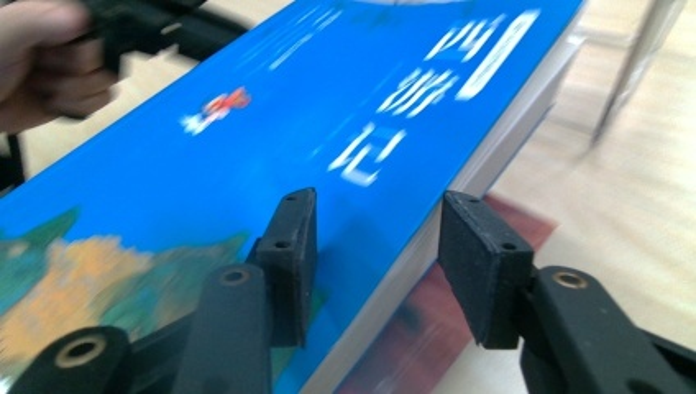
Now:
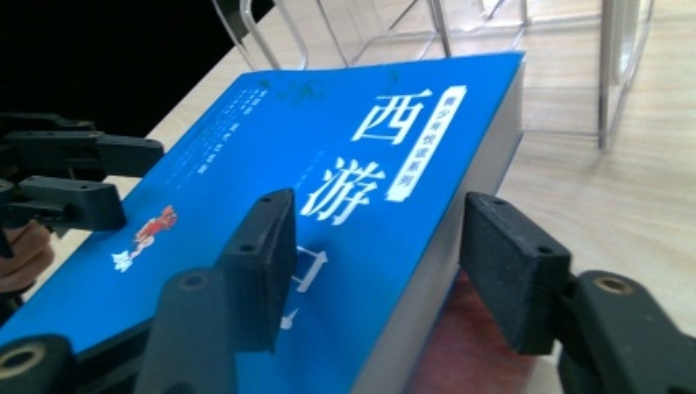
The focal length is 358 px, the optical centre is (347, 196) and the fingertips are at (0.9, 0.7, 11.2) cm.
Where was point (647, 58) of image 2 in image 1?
[648, 80]
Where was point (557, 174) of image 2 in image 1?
[552, 156]
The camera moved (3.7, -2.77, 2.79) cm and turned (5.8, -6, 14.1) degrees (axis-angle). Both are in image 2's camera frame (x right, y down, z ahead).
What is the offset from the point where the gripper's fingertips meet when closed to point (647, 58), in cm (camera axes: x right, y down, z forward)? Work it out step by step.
In image 1: (648, 80)
Lens distortion: small, but the parallax is too slight for a reliable depth
Depth by eye ~ 21.8 cm
Right of the camera ~ 18.5 cm
Down from the camera ~ -8.5 cm
From the fingertips = (right, down, depth) - fingertips = (18.5, -8.5, 21.8) - (0.9, 0.7, 11.2) = (17.6, -9.2, 10.6) cm
If I closed now, would that point be between the fingertips? no
